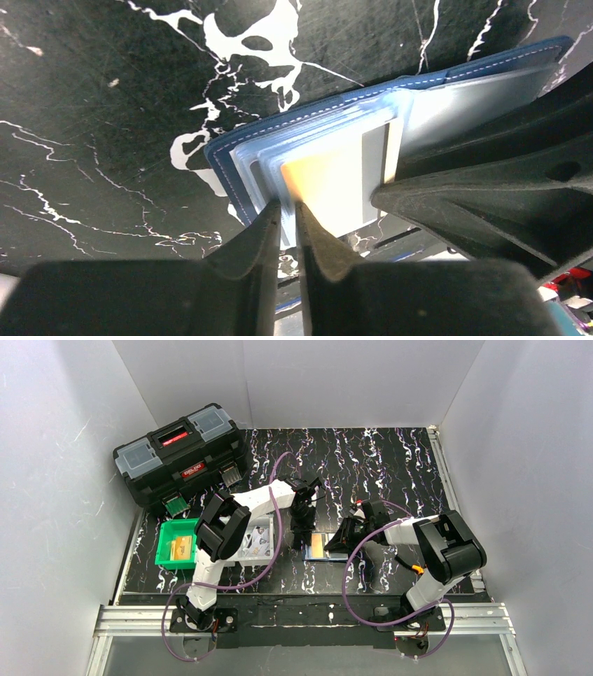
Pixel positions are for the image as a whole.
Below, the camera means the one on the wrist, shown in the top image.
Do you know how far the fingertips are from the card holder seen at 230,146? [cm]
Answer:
Straight-line range from the fingertips to the card holder seen at 230,146: 4.7 cm.
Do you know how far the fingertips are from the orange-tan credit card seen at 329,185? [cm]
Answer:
Straight-line range from the fingertips to the orange-tan credit card seen at 329,185: 2.5 cm.
